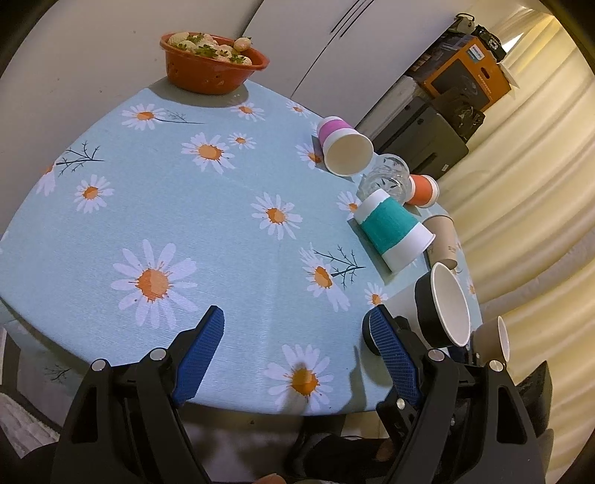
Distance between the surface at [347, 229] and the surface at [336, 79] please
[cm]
143.7cm
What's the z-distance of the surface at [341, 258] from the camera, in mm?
249mm
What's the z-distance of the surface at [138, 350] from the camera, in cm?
11.0cm
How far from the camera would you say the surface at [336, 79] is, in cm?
119.8cm
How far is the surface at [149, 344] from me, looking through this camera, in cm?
11.7cm
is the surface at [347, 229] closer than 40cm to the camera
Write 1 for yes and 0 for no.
1
